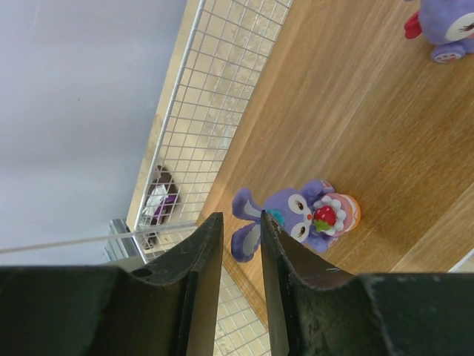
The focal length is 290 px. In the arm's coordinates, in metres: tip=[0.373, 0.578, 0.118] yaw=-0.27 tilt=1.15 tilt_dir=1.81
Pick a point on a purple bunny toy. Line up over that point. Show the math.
Purple bunny toy: pixel (445, 21)
Where the gripper would land: (285, 214)
Error right in the picture: about 0.085 m
Error up in the picture: about 0.079 m
Picture right, in the arm's axes = (cos(yaw), sin(yaw)) = (cos(-0.27), sin(-0.27)) = (0.964, -0.267)
Picture up, in the arm's axes = (-sin(yaw), cos(yaw)) = (0.267, 0.964)
Move = error right * picture right + error up * picture up = 0.085 * (0.964, -0.267) + 0.079 * (0.267, 0.964) = (0.103, 0.053) m
Goal = tip + move = (0.373, 0.578) + (0.103, 0.053) = (0.476, 0.631) m
Distance to move = sqrt(0.103^2 + 0.053^2) = 0.116 m
Lined up to begin with (within 0.02 m)? 0.116 >= 0.02, so no
